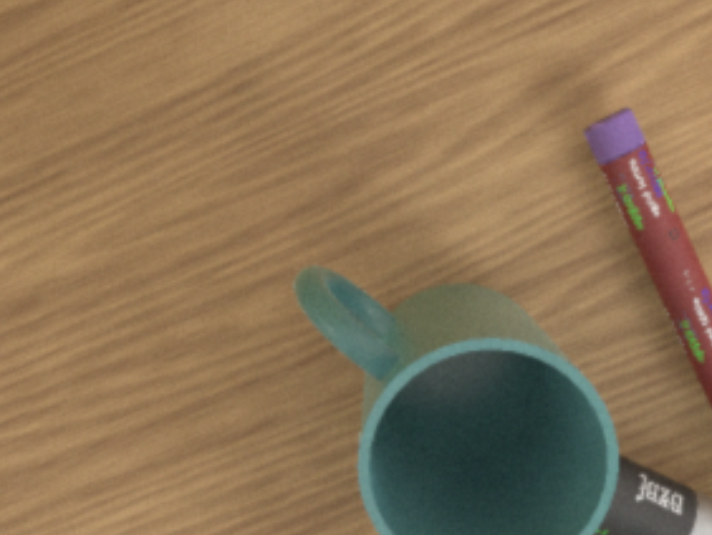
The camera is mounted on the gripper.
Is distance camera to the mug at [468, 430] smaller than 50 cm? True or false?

True

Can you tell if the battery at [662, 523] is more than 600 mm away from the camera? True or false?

False

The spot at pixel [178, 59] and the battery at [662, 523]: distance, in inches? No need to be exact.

9 in

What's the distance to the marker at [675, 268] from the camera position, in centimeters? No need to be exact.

34 cm

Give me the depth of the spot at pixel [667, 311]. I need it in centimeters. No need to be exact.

35 cm

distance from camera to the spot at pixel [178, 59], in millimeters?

360 mm

